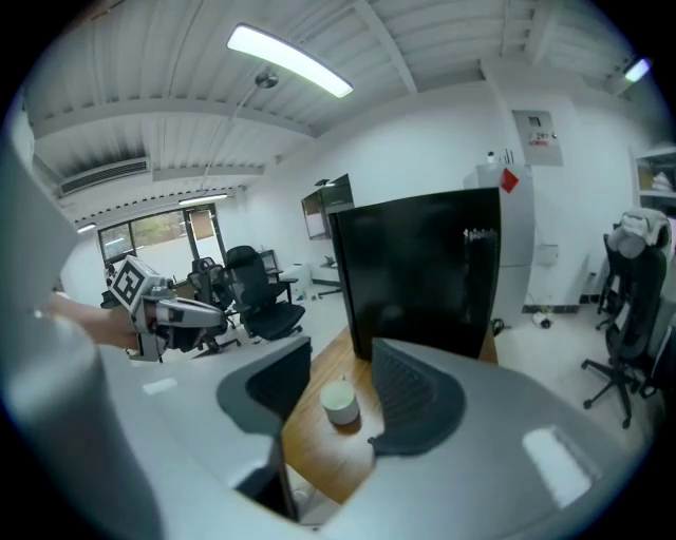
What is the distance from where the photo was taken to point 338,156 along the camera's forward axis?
7.134 feet

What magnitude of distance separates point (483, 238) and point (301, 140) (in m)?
3.363

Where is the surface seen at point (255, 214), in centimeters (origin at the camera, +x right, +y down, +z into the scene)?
(-244.7, -142.0, 419.0)

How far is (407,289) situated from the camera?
33.6cm

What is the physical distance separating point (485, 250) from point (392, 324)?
27.4 centimetres

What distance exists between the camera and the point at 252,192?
3.990m

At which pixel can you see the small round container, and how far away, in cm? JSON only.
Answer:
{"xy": [339, 401], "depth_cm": 28.8}

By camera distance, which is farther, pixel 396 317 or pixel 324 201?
pixel 324 201

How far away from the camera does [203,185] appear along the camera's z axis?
286.9 centimetres

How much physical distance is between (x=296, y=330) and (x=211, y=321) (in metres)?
1.831

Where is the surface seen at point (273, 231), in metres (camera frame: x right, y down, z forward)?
(-1.673, -0.806, 3.794)

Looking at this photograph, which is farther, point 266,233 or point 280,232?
point 266,233

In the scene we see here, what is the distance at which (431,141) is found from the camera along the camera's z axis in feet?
4.595

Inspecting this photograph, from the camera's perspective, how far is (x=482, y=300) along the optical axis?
9.71 inches

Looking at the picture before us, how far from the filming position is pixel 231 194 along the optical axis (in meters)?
4.225

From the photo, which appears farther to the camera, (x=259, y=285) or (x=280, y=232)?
(x=280, y=232)

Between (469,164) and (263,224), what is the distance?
4416 mm

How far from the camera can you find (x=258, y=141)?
2220mm
